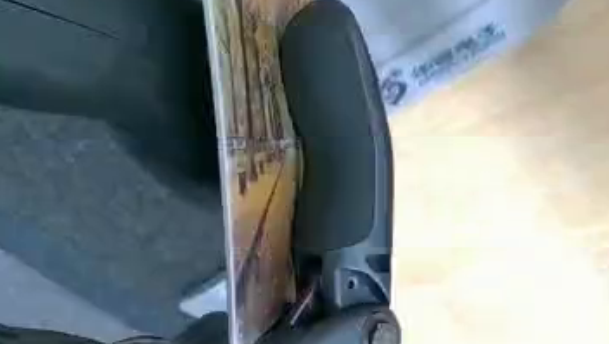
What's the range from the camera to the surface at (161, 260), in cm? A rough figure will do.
152 cm
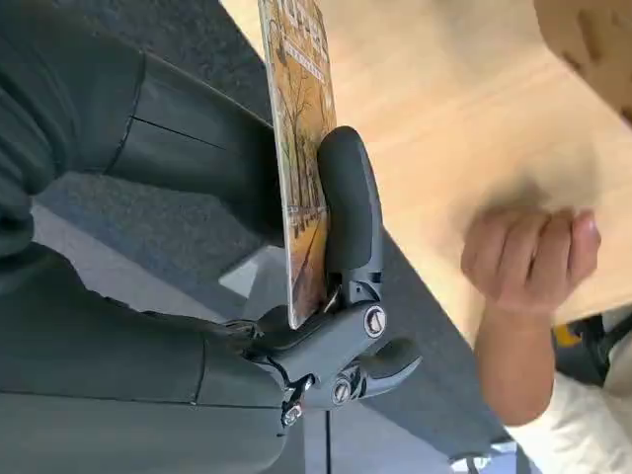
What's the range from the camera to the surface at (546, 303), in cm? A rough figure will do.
32 cm
